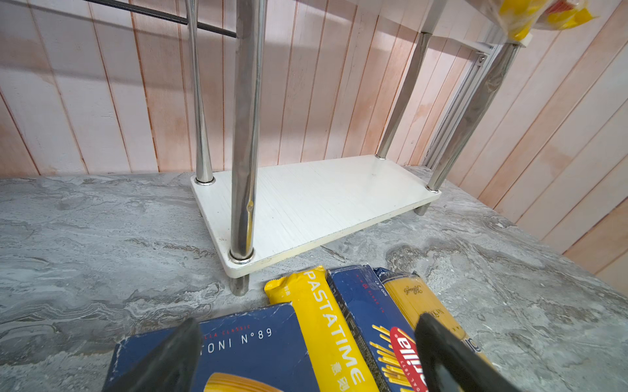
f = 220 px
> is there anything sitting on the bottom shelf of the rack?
no, the bottom shelf is empty.
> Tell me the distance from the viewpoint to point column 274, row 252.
269 mm
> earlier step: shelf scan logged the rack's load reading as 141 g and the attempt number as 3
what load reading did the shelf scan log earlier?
the load reading was 141 g.
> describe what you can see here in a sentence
some blue and yellow pasta packages lie on a grey marbled surface in front of a white rack with shiny metal posts, with pinkish wood panels behind it.
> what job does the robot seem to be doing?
it looks like it's putting pasta packages onto a shelf rack.
